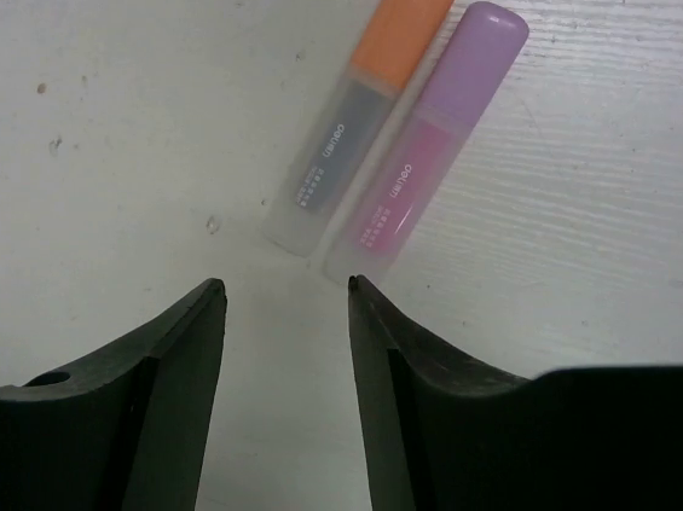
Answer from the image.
From the camera's view, the orange marker near (363, 100) is located, with respect to the hand, on the right.
To line up with the gripper, the purple marker near (428, 144) should be shifted sideways, as seen in the image, to the left.
